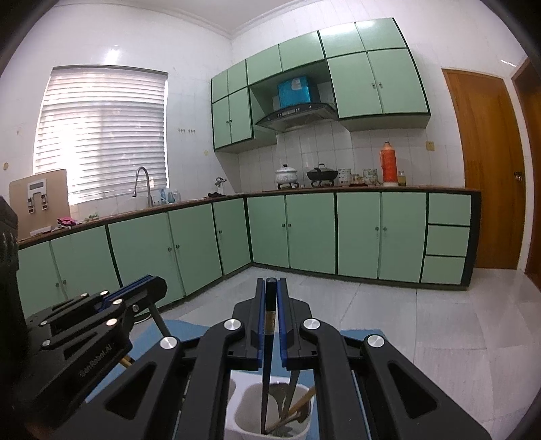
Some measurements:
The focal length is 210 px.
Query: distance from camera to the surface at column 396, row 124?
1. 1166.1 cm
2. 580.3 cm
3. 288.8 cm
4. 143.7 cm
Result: 4
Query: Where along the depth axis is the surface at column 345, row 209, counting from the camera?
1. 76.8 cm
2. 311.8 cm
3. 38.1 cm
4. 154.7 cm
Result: 4
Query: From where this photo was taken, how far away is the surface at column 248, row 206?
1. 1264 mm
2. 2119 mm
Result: 2
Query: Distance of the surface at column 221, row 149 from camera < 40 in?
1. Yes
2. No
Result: 2
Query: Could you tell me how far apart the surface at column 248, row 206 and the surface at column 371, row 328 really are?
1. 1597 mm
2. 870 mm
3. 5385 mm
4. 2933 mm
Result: 1
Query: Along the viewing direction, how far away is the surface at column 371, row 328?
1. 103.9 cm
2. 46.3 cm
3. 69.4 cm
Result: 1
